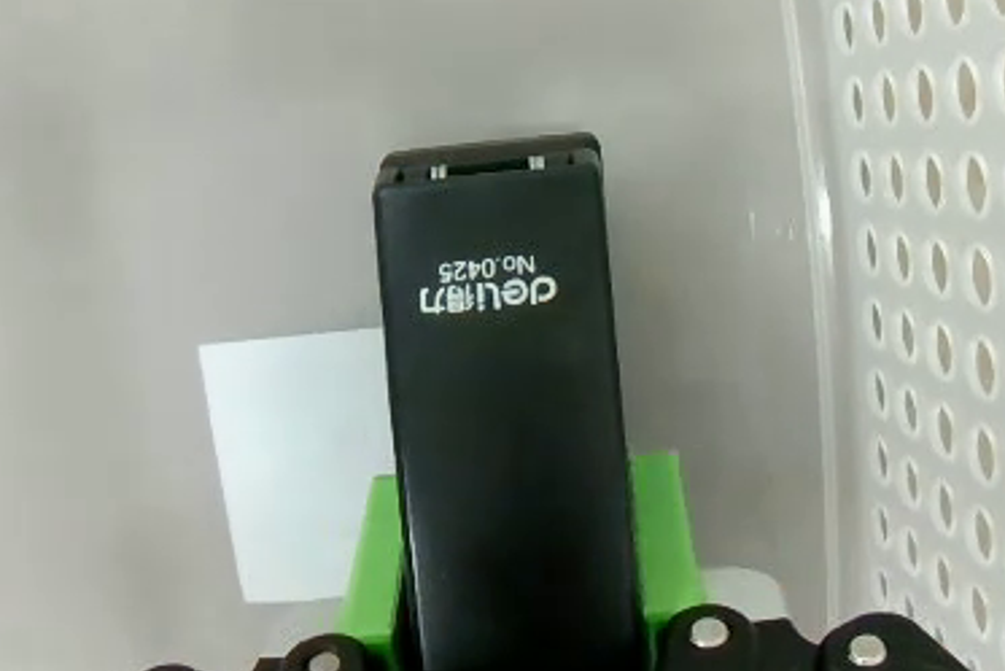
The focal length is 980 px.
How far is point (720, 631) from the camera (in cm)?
10.4
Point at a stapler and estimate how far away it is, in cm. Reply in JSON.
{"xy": [505, 456], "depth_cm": 11.2}
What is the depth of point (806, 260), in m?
0.161
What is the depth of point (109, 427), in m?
0.170
